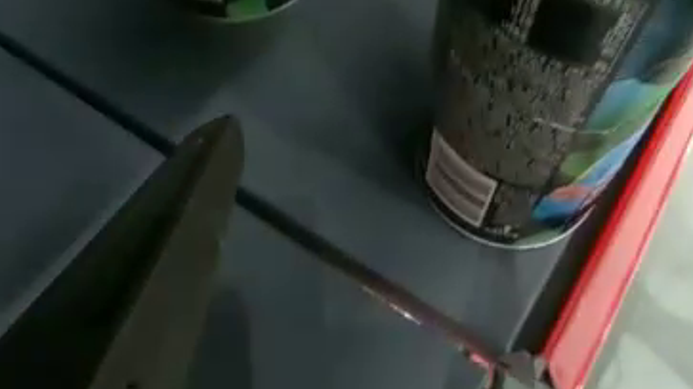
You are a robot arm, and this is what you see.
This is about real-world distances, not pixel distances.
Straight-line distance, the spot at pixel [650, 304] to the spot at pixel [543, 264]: 42 inches.
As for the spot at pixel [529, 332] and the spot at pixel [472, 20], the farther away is the spot at pixel [529, 332].
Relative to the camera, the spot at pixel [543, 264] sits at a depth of 8 inches.
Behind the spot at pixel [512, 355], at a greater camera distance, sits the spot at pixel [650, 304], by 36 inches.
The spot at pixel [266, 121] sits 9 inches from the camera.
